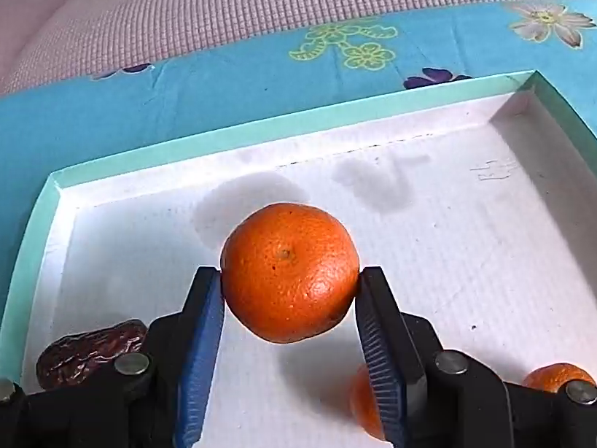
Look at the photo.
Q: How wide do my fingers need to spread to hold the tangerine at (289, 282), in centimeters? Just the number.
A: 3.5
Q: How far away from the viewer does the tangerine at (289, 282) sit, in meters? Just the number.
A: 0.103
